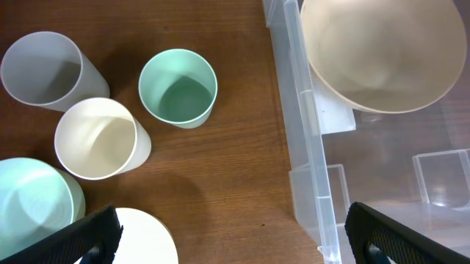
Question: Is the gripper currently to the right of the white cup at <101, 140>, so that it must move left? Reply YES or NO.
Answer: YES

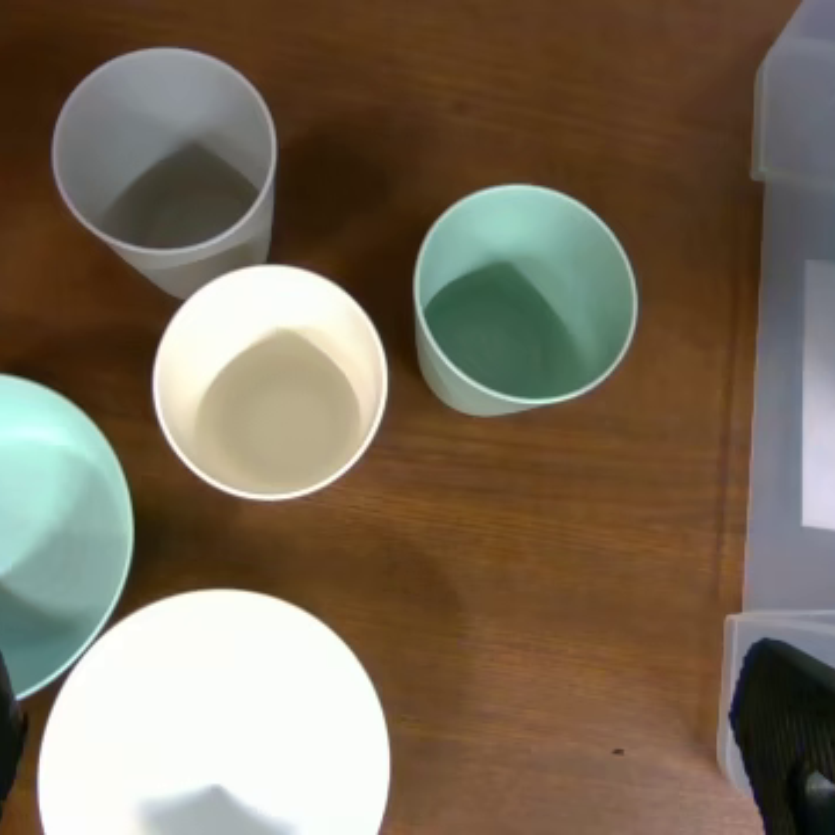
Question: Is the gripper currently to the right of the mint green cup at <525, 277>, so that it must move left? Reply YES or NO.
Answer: NO

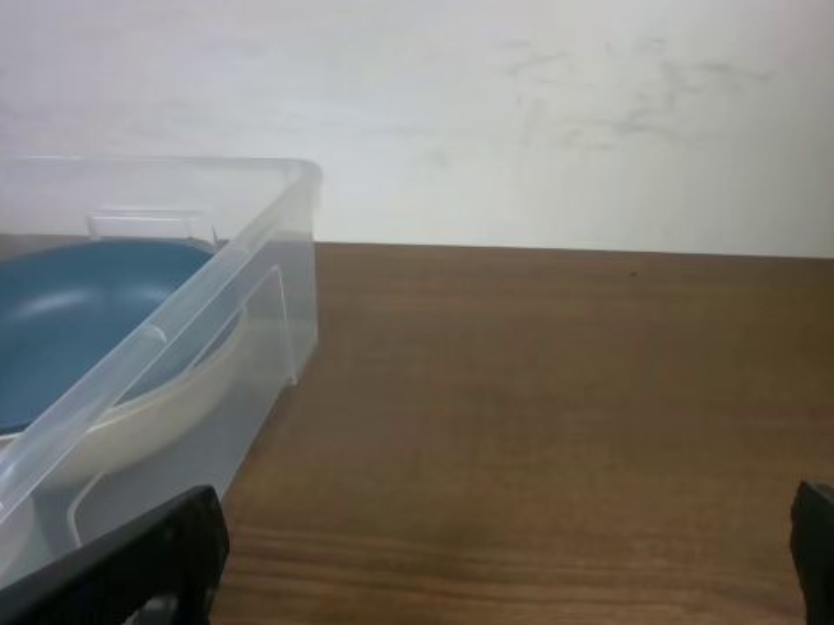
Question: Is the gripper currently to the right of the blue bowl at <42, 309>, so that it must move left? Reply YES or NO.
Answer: YES

